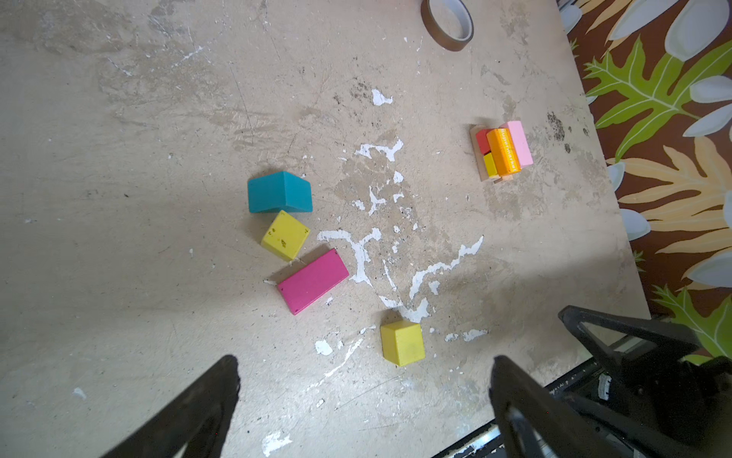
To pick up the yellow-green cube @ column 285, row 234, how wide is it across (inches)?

roughly 1.2 in

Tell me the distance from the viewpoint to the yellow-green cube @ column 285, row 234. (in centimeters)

Around 21.4 cm.

